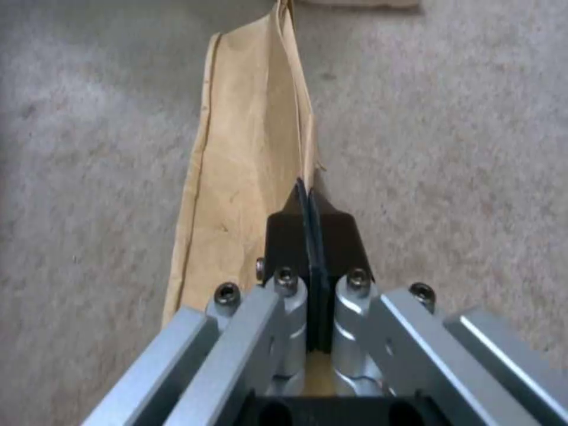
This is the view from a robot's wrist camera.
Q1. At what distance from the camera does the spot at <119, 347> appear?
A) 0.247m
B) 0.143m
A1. B) 0.143m

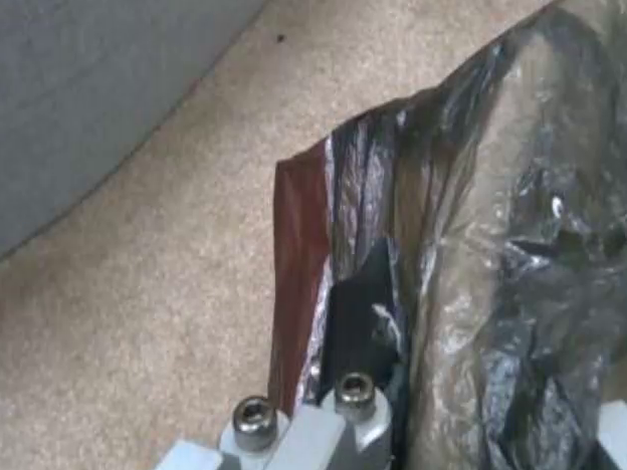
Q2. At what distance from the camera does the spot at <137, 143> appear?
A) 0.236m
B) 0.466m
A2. B) 0.466m

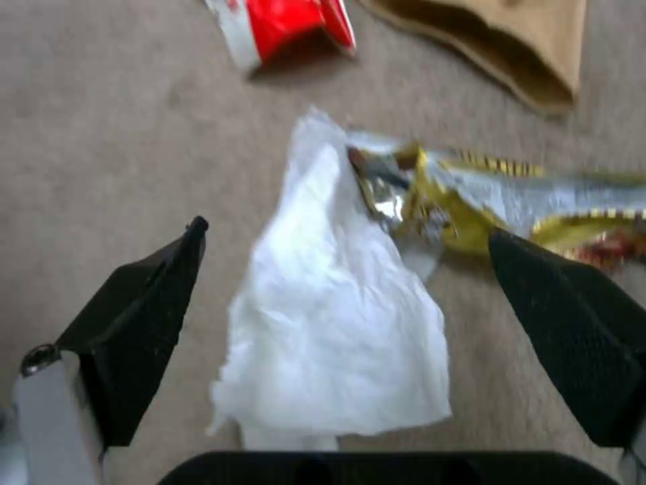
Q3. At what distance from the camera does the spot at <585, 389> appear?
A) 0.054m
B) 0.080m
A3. B) 0.080m

